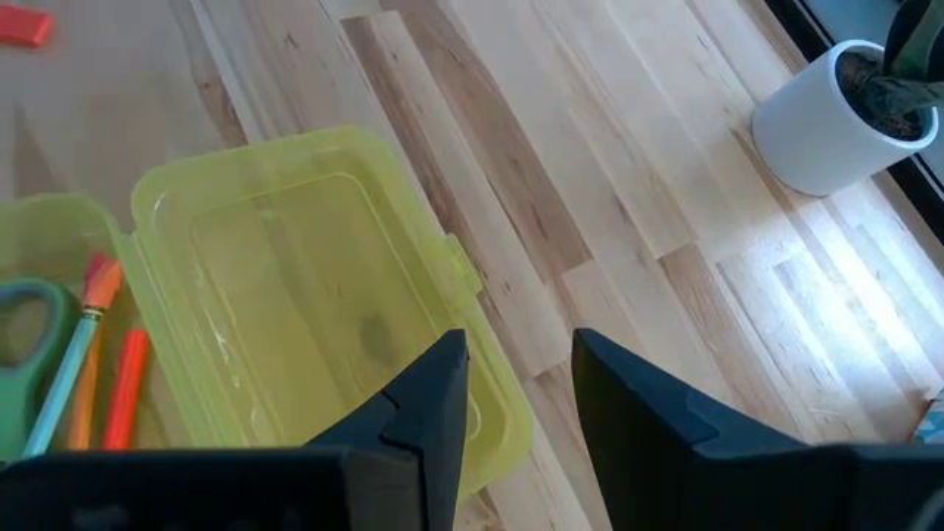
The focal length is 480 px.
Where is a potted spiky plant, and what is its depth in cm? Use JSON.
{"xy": [847, 120], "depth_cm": 33.7}
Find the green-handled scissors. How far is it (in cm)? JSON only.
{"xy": [21, 376], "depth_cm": 21.9}
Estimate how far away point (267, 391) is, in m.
0.252
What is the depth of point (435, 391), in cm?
7.4
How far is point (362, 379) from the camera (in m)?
0.266
